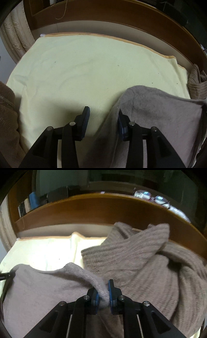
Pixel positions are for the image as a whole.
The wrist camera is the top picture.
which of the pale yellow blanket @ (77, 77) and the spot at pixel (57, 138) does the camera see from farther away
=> the pale yellow blanket @ (77, 77)
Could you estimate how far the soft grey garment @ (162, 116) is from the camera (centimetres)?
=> approx. 11.2 cm
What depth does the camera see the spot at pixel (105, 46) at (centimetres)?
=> approx. 20.0 cm
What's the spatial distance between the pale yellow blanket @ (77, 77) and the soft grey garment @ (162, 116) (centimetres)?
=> approx. 18.2 cm
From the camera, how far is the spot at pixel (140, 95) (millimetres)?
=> approx. 131 mm
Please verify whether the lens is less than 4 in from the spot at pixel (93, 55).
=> nope
